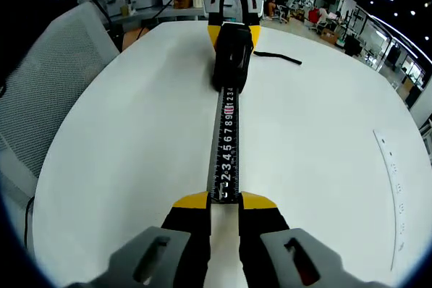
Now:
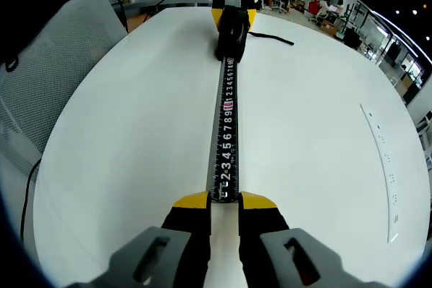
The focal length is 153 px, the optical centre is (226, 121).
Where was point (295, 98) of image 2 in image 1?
[306, 134]
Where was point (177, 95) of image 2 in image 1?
[168, 138]
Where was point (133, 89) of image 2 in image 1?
[120, 126]
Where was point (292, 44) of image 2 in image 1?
[300, 63]
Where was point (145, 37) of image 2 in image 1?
[137, 57]
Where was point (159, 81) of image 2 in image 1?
[148, 118]
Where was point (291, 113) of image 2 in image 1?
[301, 156]
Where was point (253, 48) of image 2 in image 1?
[257, 69]
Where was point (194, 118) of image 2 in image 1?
[188, 170]
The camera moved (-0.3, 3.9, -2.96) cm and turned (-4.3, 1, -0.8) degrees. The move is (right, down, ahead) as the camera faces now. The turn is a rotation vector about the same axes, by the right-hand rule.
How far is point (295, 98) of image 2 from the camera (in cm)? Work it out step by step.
Match in image 1: (306, 134)
Lens distortion: too large to triangulate
Depth ≈ 21.1 cm
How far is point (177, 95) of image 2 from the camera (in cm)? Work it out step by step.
Match in image 1: (168, 138)
Lens distortion: small
Without the rotation = (168, 138) rotated by (4.3, -1, 0.8) degrees = (165, 126)
Disparity in y = 126 − 95 = 31 px
Pixels from centre = 126 − 121 = 5 px
Depth = (focal length × move down − pixels from centre × move ahead) ÷ disparity = (153 × 3.9 − 5 × (-2.96)) ÷ 31 = (596.7 − (-14.8)) ÷ 31 = 611.5 ÷ 31 = 19.7 cm
